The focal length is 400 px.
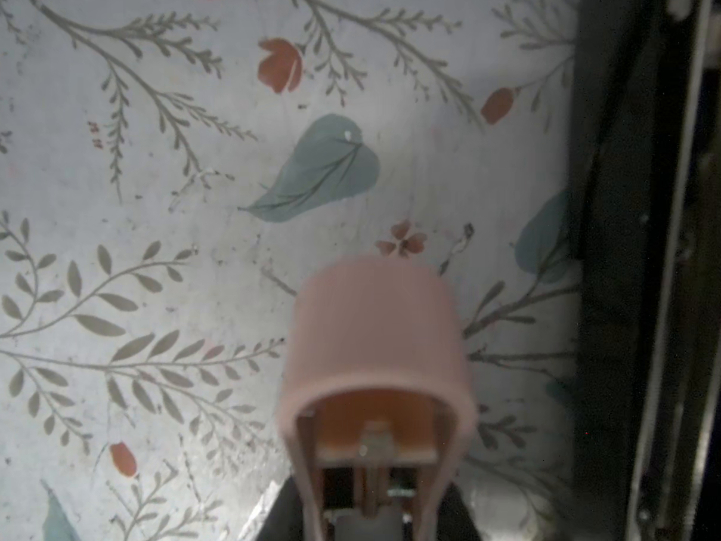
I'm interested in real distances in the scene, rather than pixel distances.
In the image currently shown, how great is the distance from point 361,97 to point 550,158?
47mm

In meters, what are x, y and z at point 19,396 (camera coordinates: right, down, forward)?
(-0.092, 0.032, 0.111)

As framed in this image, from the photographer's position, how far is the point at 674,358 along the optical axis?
0.235ft

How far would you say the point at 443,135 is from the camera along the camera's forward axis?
95 millimetres

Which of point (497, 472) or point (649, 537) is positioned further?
point (497, 472)

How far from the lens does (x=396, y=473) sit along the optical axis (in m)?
0.079

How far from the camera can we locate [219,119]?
0.099 m

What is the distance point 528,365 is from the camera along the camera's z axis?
0.099 meters

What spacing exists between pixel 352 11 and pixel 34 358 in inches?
4.61

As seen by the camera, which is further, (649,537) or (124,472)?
(124,472)

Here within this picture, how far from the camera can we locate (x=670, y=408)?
0.073m

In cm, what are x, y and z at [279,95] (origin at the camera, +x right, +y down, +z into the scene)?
(-1.9, -3.9, 9.7)

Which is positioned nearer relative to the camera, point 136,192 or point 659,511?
point 659,511

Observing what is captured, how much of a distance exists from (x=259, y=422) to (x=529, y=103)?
100 mm

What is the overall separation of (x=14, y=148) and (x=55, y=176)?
0.012m

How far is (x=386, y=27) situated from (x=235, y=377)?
0.089 metres

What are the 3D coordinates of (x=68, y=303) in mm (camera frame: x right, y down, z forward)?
(-76, 8, 107)

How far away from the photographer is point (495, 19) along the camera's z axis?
0.301ft

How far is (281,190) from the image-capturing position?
0.327 feet

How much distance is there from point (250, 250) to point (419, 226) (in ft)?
0.140

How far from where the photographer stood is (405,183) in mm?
97
